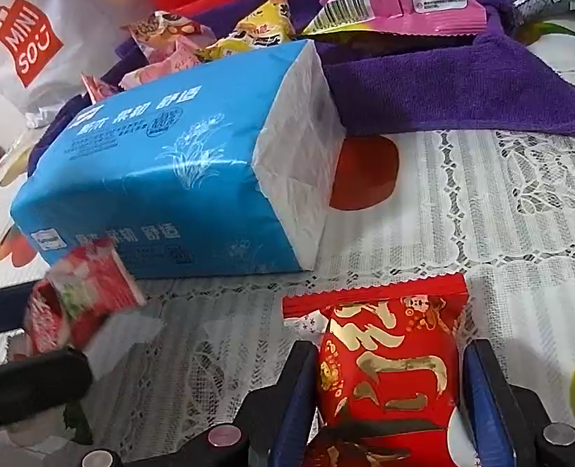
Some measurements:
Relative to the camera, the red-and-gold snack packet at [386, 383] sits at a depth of 3.8 in.
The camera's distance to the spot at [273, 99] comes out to 5.8 in.
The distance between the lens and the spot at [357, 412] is 3.8 in.
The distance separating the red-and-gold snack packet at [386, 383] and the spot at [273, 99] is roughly 4.0 in.
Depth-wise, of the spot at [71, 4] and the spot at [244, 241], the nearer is the spot at [244, 241].
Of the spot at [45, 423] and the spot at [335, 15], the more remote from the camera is the spot at [335, 15].
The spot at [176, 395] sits 5.9 in from the camera.
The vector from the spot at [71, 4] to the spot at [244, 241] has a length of 15.3 in.
